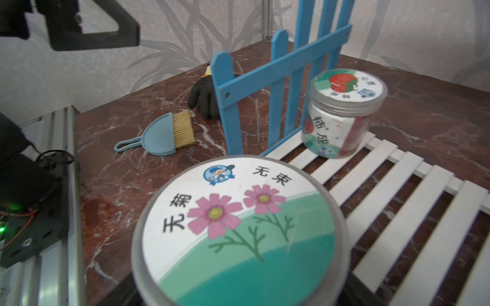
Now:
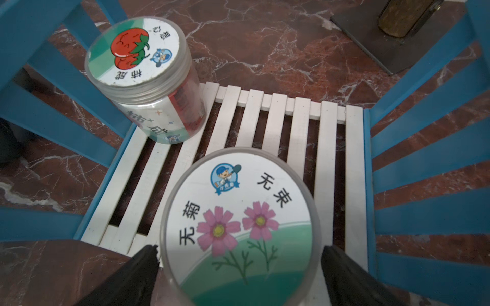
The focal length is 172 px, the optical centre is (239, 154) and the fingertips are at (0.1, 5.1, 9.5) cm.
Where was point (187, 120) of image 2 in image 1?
[346, 144]
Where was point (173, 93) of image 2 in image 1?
[359, 118]
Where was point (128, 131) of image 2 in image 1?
[290, 133]
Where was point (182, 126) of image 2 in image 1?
[340, 146]
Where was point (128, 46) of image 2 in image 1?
[341, 81]
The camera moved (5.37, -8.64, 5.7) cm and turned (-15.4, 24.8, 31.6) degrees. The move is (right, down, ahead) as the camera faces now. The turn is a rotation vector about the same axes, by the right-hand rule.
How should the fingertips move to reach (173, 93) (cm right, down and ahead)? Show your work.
In image 1: (359, 118)
Lens distortion: small
Without the rotation = (359, 118) rotated by (15.4, -24.8, -31.6) degrees = (235, 38)
Parallax in x = 235 − 173 = 62 px
Pixels from centre = 235 − 239 = -4 px
Depth = (focal length × move right − pixels from centre × move ahead) / parallax = (172 × 5.37 − (-4) × 5.7) / 62 = (923.64 − (-22.8)) / 62 = 946.44 / 62 = 15.3 cm
Right of the camera ≈ -5.8 cm
Down from the camera ≈ -5.0 cm
From the fingertips = (right, down, depth) − fingertips = (-5.8, -5.0, 15.3) − (0.1, 5.1, 9.5) = (-5.9, -10.1, 5.8) cm
Between the fingers? no
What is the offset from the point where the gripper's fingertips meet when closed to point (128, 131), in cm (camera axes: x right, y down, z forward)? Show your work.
In image 1: (290, 133)
Lens distortion: small
Without the rotation = (290, 133) rotated by (15.4, -24.8, -31.6) degrees = (185, 81)
Parallax in x = 185 − 128 = 57 px
Pixels from centre = 185 − 239 = -54 px
Depth = (focal length × move right − pixels from centre × move ahead) / parallax = (172 × 5.37 − (-54) × 5.7) / 57 = (923.64 − (-307.8)) / 57 = 1231.44 / 57 = 21.6 cm
Right of the camera ≈ -13.9 cm
Down from the camera ≈ -2.6 cm
From the fingertips = (right, down, depth) − fingertips = (-13.9, -2.6, 21.6) − (0.1, 5.1, 9.5) = (-14.0, -7.7, 12.1) cm
Between the fingers? no
